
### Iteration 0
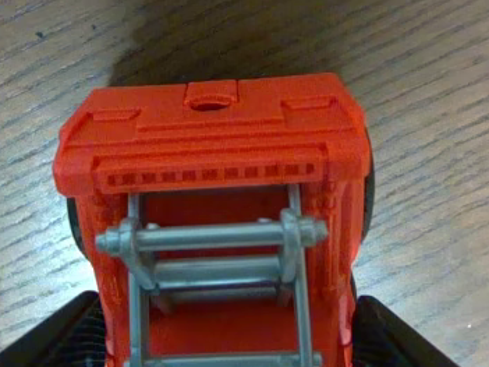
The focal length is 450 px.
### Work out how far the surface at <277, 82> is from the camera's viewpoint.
Approximately 3.6in.

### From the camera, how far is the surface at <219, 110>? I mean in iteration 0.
Approximately 3.2in.


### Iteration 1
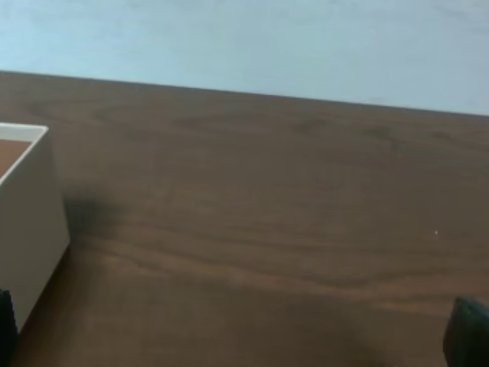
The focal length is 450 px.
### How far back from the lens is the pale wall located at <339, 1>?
Approximately 20.8in.

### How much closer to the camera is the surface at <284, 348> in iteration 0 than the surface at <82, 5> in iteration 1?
18.9in.

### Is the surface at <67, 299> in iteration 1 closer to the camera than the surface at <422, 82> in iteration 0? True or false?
False.

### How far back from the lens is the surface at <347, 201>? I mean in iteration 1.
Approximately 16.4in.

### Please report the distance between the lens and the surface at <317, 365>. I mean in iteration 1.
Approximately 10.9in.

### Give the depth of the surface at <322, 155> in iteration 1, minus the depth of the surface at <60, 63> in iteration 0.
14.8in.

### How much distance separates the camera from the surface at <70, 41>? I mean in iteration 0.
Approximately 4.1in.

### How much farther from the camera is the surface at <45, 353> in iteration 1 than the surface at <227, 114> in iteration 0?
7.4in.

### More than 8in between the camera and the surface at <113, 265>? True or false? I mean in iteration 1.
True.

